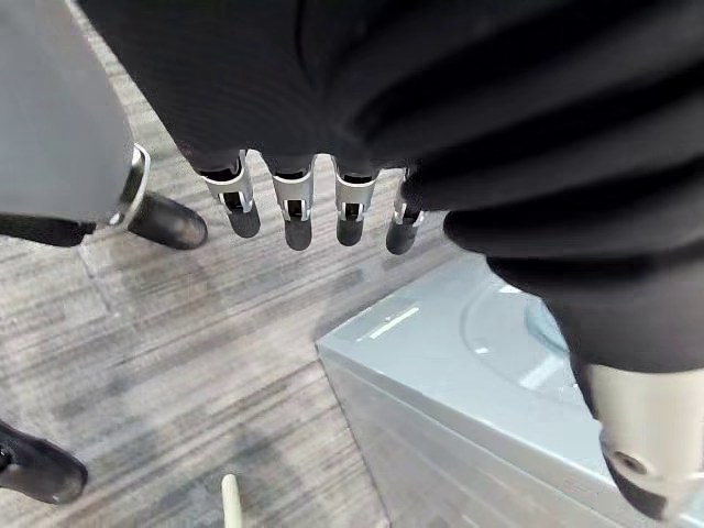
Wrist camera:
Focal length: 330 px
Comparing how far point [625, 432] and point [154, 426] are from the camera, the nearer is point [625, 432].
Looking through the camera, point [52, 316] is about 48.6 centimetres away.
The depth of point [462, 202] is 6.9 centimetres.
